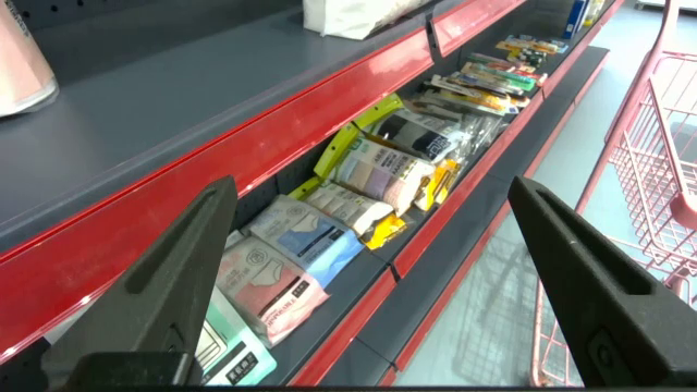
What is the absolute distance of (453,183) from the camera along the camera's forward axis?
0.821m

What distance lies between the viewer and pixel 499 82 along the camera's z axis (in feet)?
3.818

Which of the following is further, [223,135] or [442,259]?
[442,259]

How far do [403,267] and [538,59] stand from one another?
1060mm

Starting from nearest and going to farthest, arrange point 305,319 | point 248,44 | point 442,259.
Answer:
point 248,44
point 305,319
point 442,259

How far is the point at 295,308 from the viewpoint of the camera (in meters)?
0.564

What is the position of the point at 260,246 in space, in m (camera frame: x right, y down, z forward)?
(-0.161, 0.088, 0.651)

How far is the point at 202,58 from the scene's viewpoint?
302mm

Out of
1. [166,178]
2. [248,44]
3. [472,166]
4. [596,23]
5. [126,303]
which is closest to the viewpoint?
[126,303]

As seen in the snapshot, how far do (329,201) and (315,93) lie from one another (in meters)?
0.475

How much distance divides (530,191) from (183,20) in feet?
1.383

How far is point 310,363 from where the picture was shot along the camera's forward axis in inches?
21.49

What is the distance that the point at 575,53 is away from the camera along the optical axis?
1.364m

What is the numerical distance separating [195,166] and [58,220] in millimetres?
70

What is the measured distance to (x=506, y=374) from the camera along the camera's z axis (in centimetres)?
103.8

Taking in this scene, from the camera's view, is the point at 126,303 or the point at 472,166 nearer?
the point at 126,303

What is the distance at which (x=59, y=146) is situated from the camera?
0.695 ft

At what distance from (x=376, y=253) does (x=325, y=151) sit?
28.7cm

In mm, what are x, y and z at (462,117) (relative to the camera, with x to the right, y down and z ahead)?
(296, -213, 930)

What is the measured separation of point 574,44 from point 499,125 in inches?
30.33

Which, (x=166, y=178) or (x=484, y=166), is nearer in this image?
(x=166, y=178)

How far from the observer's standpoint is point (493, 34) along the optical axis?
1.396 meters

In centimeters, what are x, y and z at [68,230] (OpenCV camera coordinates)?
(-13.7, 1.6, 17.3)
